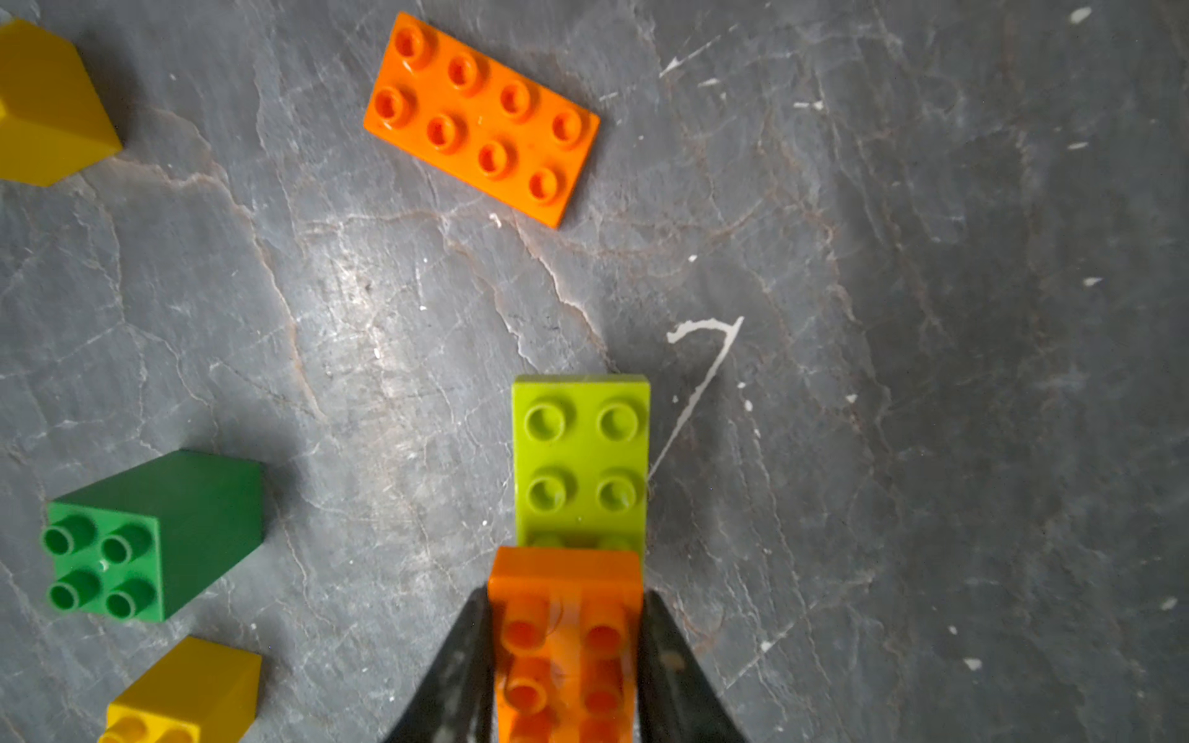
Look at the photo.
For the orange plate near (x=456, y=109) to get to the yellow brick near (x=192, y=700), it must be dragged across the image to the left.
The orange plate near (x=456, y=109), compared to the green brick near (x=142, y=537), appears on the right side in the image.
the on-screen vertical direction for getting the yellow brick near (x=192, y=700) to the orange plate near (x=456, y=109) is up
